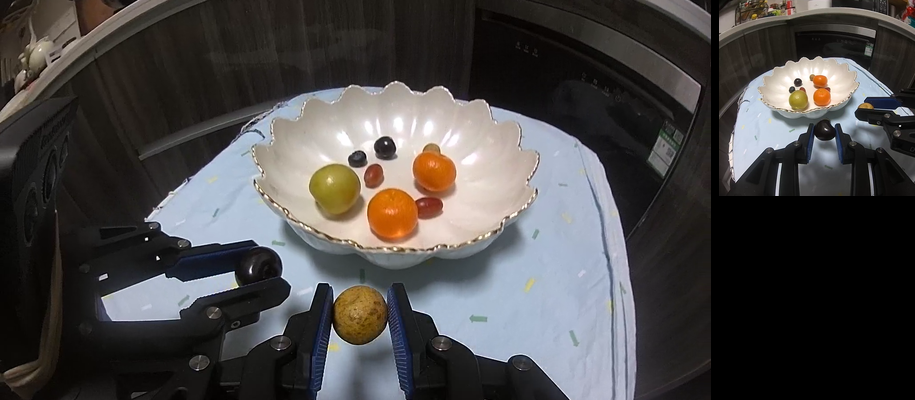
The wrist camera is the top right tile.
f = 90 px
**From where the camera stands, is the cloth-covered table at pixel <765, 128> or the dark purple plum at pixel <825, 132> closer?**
the dark purple plum

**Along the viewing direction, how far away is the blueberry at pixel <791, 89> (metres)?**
0.274 metres

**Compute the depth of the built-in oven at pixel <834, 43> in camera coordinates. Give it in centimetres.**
50.7 centimetres

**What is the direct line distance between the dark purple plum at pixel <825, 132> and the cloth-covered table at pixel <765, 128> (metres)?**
0.177 metres

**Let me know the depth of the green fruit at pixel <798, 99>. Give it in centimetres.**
20.5 centimetres

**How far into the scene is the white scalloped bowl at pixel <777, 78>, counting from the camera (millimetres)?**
286 millimetres

